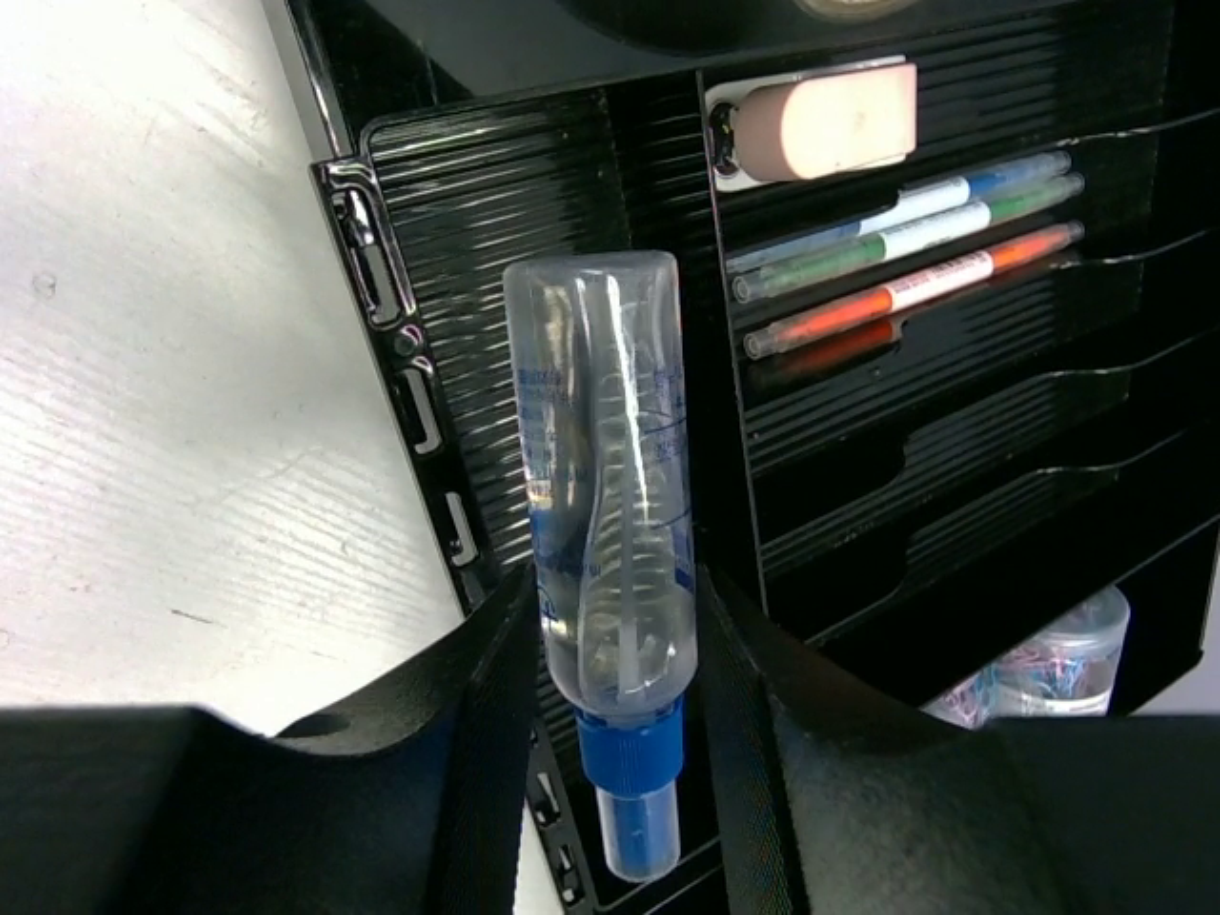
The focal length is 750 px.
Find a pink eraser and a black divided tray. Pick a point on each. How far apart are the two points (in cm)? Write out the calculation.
Pink eraser: at (820, 119), depth ≈ 17.6 cm
Black divided tray: at (475, 212), depth ≈ 18.2 cm
Difference in the image plane ≈ 8.5 cm
Depth difference = 18.2 - 17.6 = 0.6 cm
Straight-line distance = sqrt(difference in the image plane^2 + depth difference^2) = sqrt(8.5^2 + 0.6^2) = 8.5 cm
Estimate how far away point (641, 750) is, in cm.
13.8
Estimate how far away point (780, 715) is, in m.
0.076
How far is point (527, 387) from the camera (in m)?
0.128
